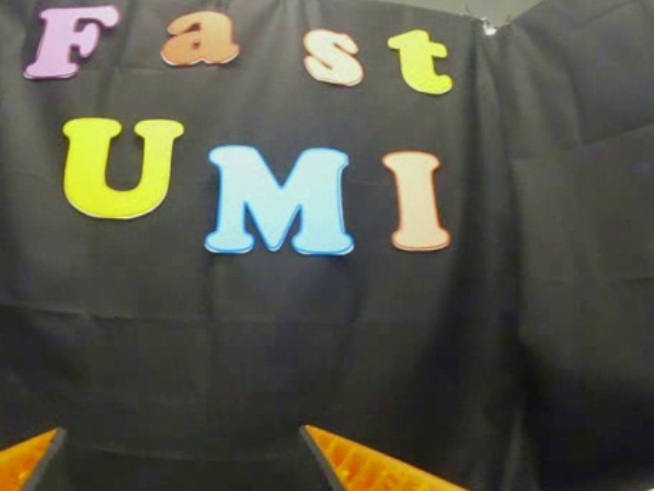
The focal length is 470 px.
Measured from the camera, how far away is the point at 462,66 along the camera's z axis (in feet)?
5.123

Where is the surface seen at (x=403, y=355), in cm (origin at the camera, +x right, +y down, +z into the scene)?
(20.9, 31.9, 118.1)

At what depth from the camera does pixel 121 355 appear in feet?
3.291

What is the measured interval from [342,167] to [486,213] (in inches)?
17.63

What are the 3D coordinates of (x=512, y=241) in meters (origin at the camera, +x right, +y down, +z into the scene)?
(0.543, -0.010, 1.290)

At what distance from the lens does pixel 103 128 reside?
1.191m

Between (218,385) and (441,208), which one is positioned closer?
(218,385)

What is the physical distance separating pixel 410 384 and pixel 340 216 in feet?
1.755

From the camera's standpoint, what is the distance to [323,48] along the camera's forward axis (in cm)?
145.0

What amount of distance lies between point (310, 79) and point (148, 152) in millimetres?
571

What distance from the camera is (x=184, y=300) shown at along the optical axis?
1080 mm

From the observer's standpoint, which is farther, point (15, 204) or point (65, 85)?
point (65, 85)

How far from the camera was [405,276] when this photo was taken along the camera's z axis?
4.071ft

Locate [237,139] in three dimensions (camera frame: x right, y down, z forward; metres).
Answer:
(-0.240, -0.337, 1.260)

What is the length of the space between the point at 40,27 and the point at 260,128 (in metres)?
0.934

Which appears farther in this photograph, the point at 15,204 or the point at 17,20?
the point at 17,20

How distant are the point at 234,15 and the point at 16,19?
0.811 metres

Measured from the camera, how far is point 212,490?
95.9cm

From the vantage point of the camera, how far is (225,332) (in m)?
1.078

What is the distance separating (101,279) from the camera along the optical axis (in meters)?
1.051

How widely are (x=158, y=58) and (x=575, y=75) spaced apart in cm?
130.9
